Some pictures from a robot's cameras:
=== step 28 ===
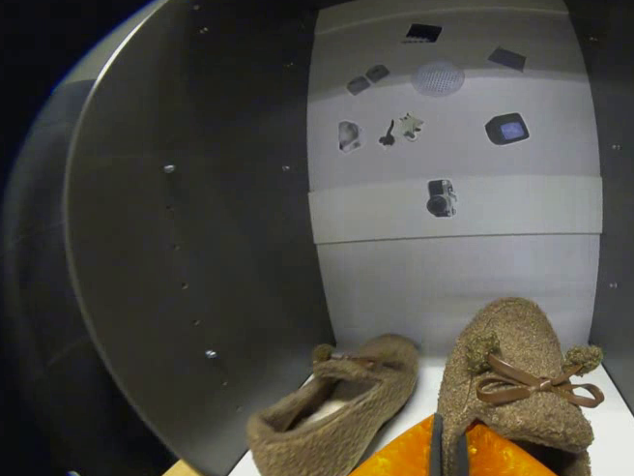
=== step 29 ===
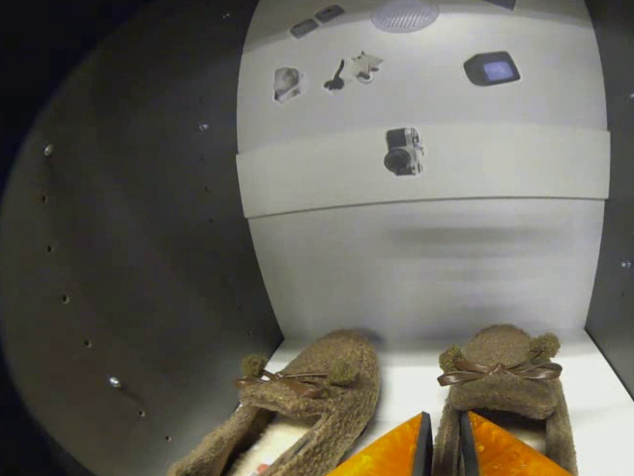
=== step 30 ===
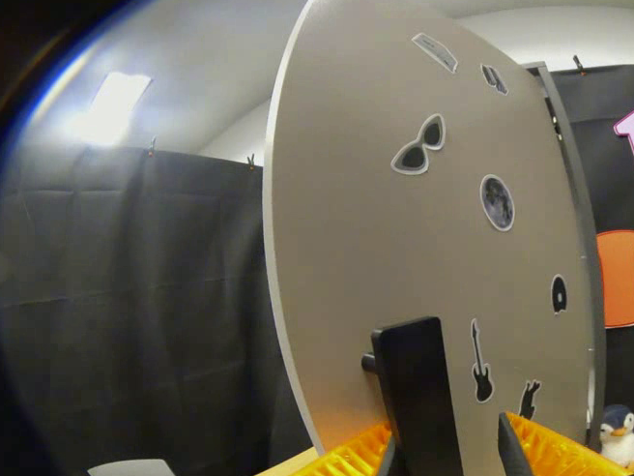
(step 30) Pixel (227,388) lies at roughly 1147 mm from the camera.
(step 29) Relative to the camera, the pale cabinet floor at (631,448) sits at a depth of 79 mm.
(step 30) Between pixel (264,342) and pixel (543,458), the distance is 1347 mm.
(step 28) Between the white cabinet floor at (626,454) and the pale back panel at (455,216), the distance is 317 mm.
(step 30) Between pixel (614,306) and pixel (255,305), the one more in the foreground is pixel (614,306).
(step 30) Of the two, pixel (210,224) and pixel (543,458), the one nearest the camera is pixel (543,458).
